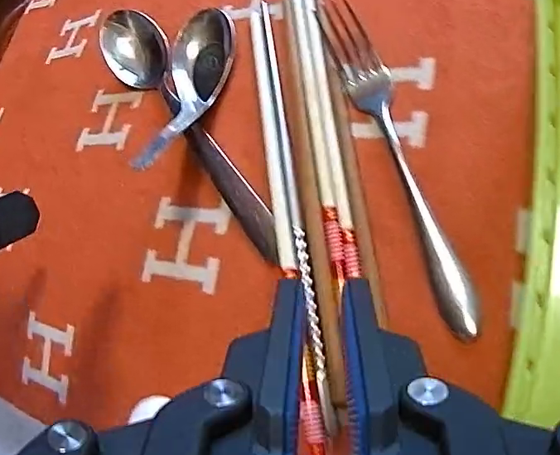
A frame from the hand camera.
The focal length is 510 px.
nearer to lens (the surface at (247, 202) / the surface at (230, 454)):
surface at (230, 454)
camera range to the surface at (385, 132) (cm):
21.1
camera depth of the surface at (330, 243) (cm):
20.5
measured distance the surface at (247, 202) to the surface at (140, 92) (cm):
11.8
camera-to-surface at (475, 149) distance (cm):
19.3
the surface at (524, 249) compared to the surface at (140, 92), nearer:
surface at (524, 249)
